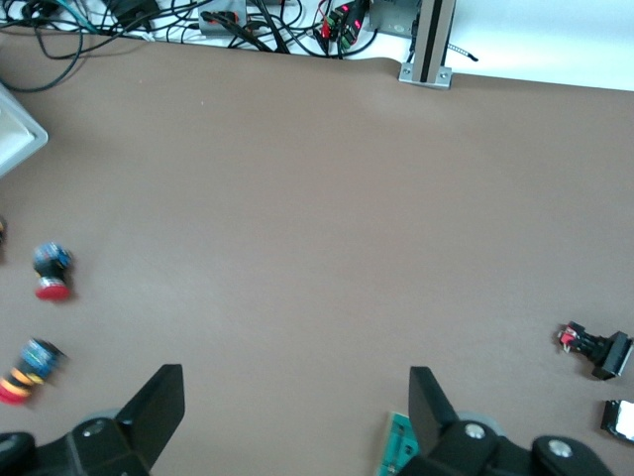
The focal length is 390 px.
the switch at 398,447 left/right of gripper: Right
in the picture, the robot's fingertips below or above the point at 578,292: Below
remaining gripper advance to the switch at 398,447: 21 cm
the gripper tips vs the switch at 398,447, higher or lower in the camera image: Higher
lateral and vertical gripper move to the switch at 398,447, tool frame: Right by 9 cm, down by 17 cm
